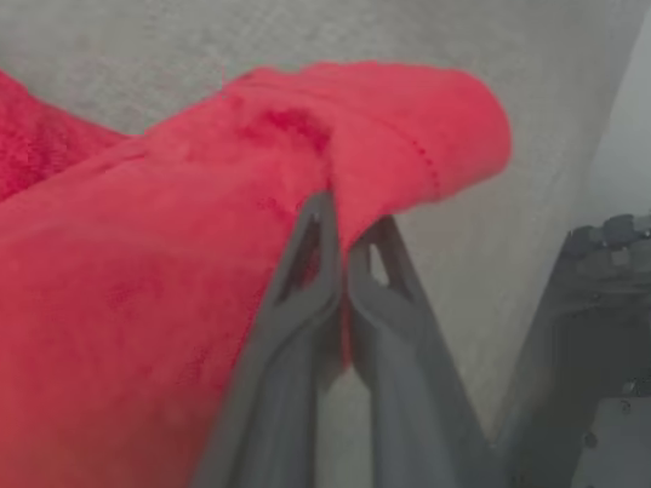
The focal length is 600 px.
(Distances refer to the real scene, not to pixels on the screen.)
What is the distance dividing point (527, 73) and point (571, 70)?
2.0 centimetres

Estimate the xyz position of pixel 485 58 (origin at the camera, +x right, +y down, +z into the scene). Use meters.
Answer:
(0.058, -0.067, 0.206)

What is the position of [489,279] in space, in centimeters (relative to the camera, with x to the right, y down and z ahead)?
(5.4, 1.2, 19.7)

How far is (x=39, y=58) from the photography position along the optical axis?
7.08 inches

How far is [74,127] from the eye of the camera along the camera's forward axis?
0.18 metres

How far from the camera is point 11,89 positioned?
176mm

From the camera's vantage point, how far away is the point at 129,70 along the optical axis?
0.18 m

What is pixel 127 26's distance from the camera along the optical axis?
0.609 feet

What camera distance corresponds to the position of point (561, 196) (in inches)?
8.18

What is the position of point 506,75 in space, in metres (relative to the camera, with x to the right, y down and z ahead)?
(0.065, -0.061, 0.206)

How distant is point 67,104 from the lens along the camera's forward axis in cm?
17.8

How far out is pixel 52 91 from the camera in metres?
0.18

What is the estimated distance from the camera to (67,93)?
0.18 m
